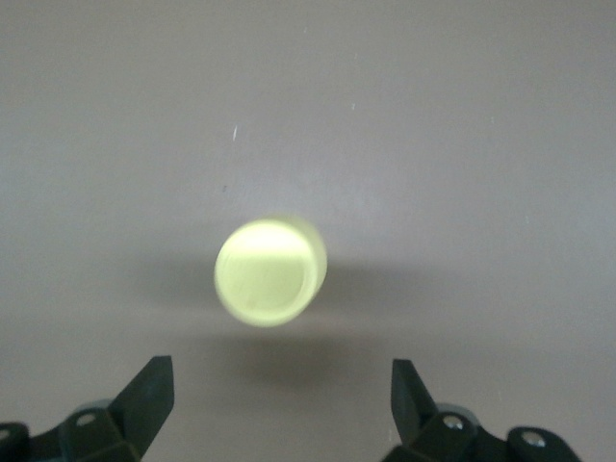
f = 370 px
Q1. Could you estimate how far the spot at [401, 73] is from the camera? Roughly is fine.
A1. I'd say 285 mm.

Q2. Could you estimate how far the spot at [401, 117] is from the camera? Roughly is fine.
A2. I'd say 285 mm.

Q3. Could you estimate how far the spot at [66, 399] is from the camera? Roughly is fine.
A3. I'd say 278 mm.

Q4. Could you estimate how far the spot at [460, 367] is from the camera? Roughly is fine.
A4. I'd say 282 mm.

